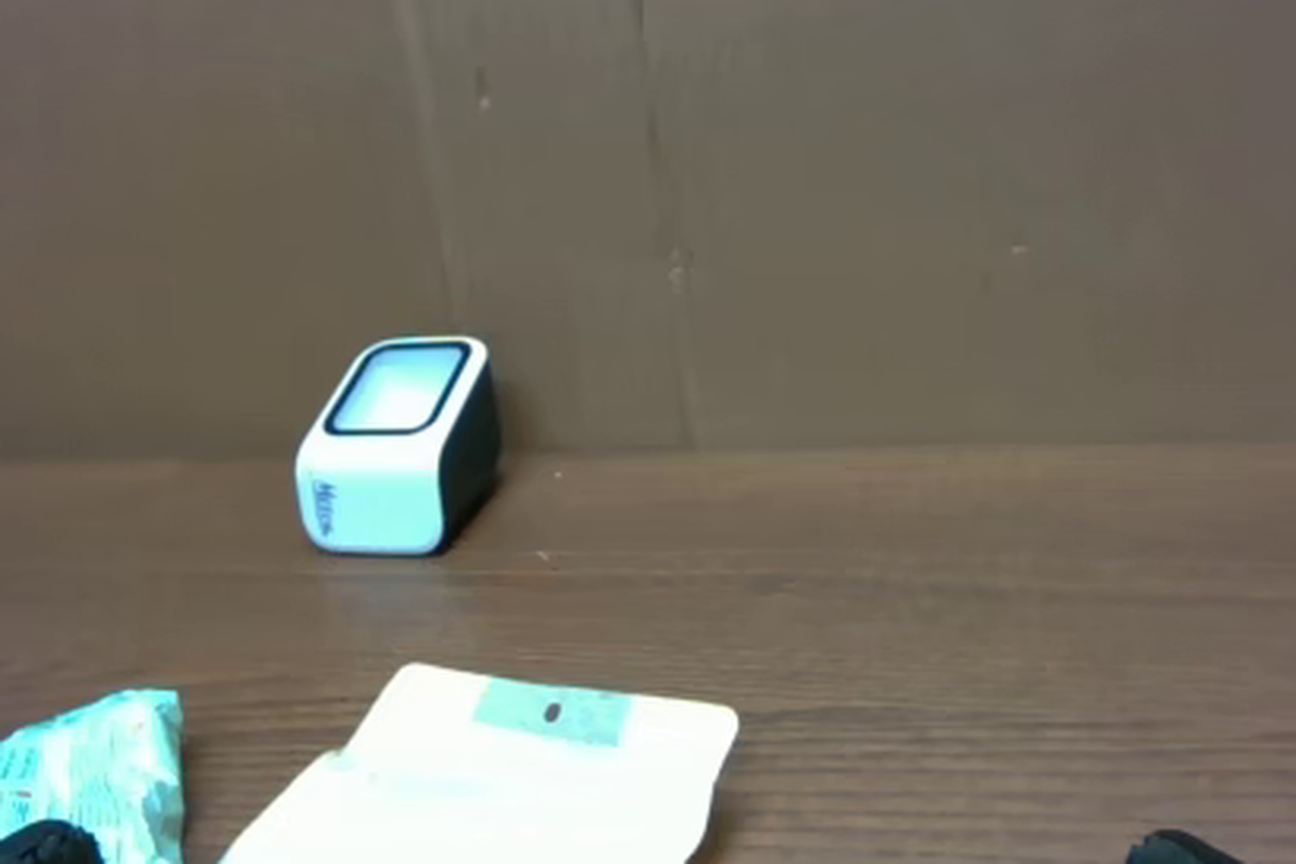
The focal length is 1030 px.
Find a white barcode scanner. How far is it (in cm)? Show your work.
Pixel: (402, 449)
Endpoints: (301, 446), (499, 446)
Span in pixels = 499 - 301 = 198 px
Actual span ≈ 11.3 cm
Depth = focal length * actual span / span in pixels = 1030 * 11.3 / 198 = 58.8 cm
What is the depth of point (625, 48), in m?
0.553
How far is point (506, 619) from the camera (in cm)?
49.5
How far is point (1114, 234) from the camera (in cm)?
53.0
